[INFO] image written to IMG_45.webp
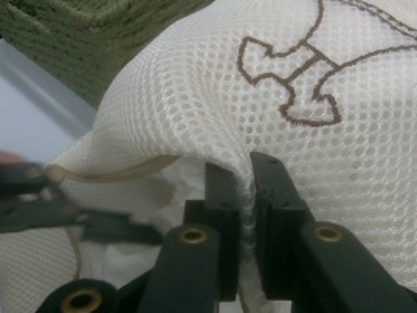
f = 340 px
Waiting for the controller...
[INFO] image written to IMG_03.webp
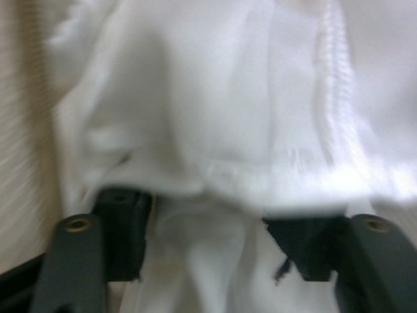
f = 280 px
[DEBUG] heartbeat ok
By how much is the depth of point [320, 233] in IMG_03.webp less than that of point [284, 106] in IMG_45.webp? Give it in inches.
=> 1.6 in
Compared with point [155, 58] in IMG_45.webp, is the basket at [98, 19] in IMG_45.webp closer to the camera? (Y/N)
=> N
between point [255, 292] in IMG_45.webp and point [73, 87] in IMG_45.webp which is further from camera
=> point [73, 87] in IMG_45.webp
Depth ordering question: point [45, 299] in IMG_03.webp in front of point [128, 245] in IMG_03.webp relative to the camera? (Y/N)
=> Y
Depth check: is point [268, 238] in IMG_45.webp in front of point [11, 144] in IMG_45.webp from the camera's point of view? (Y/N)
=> Y
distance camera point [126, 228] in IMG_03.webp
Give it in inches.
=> 2.9 in
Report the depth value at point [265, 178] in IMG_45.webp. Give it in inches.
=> 3.5 in
